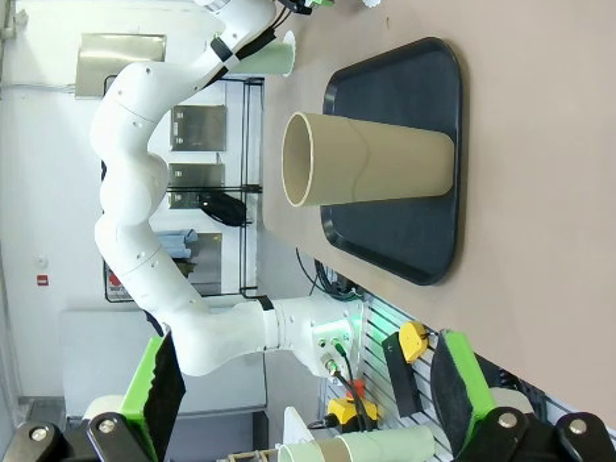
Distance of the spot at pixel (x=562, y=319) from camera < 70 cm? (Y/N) Y.
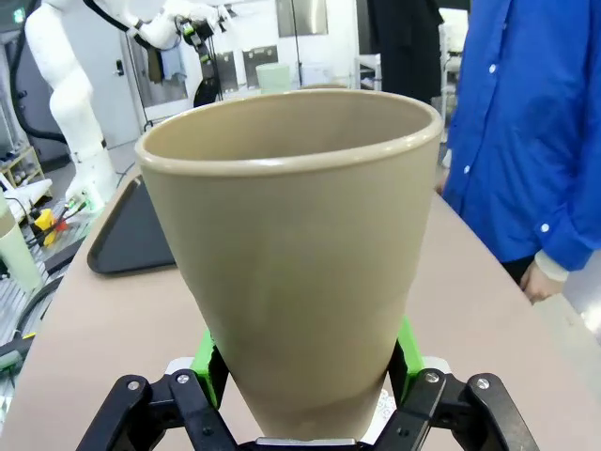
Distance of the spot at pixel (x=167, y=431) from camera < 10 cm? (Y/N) N.
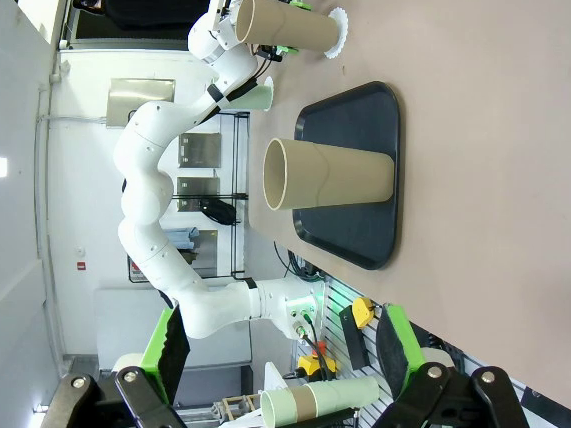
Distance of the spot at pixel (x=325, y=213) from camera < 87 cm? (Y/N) Y.
